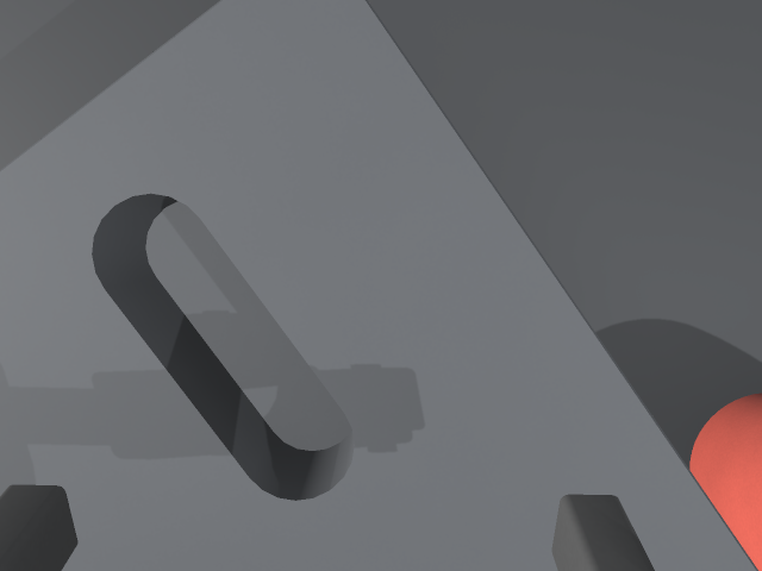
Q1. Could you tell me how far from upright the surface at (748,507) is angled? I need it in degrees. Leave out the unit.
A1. 6

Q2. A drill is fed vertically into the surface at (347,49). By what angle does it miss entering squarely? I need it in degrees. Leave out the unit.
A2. 0

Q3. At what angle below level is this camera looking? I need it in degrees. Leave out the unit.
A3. 84

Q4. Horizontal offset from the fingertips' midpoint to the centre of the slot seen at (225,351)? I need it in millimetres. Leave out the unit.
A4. 29

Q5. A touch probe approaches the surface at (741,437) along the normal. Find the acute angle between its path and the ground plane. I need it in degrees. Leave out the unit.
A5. 8

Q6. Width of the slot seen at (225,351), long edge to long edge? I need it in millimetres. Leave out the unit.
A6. 25

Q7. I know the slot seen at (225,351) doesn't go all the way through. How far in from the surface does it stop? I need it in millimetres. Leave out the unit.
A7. 28

